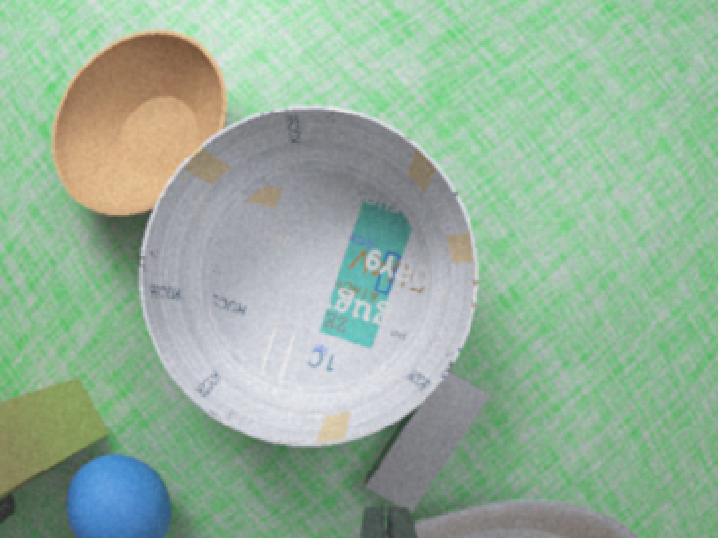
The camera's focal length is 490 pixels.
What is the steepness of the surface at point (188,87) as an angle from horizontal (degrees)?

44

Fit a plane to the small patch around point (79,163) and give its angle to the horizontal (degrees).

56

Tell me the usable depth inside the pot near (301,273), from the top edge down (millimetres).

61

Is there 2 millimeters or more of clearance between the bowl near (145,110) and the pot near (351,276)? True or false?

true

